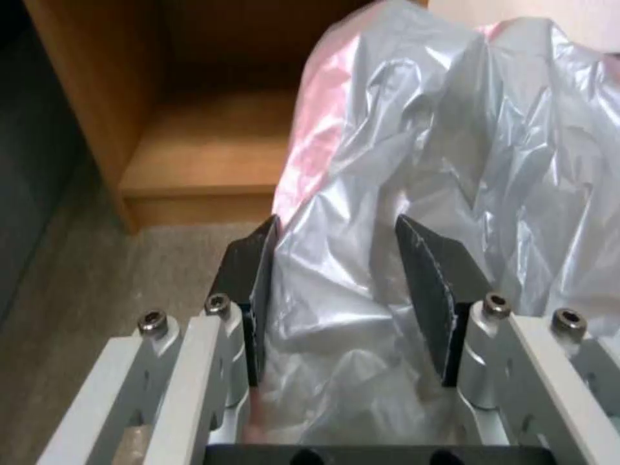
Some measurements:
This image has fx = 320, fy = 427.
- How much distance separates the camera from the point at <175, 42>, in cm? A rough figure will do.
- ~60 cm
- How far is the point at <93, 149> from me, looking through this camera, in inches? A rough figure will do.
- ~15 in
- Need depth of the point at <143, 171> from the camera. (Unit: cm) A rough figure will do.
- ~45 cm
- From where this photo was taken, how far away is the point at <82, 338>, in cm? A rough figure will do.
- ~38 cm
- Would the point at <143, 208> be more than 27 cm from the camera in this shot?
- Yes
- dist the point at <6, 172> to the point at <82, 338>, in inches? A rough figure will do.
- ~8 in
